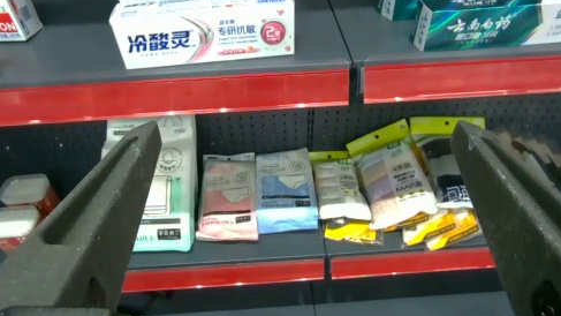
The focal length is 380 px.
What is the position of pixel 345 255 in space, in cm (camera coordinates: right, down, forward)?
(11.9, 17.9, 71.0)

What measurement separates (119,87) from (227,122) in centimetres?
42.0

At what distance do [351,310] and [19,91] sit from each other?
946mm

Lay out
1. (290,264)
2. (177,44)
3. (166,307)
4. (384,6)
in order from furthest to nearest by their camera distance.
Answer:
(166,307) → (290,264) → (384,6) → (177,44)

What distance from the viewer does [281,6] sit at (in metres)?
0.38

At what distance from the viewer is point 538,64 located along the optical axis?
41.7 centimetres

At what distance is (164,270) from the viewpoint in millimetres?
708

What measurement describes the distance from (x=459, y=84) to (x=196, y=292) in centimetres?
90.2

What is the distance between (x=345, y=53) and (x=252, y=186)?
423 millimetres

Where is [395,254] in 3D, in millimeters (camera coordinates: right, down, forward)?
(212, 176, 709)

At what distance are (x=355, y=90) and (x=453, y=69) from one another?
108 millimetres

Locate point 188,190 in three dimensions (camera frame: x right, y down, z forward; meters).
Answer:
(-0.176, 0.062, 0.728)

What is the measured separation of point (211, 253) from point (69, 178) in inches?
16.17

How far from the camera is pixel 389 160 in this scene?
799mm

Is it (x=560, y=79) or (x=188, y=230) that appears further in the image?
(x=188, y=230)

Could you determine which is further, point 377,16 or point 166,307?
point 166,307

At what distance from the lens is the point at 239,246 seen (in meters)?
0.72

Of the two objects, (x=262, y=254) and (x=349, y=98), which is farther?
(x=262, y=254)

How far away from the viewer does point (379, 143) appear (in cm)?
83.7

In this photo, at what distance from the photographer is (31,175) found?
2.558 ft

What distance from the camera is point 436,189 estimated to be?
0.70 m

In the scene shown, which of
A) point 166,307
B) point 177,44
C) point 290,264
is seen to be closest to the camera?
point 177,44

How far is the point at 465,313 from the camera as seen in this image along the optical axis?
1.06m
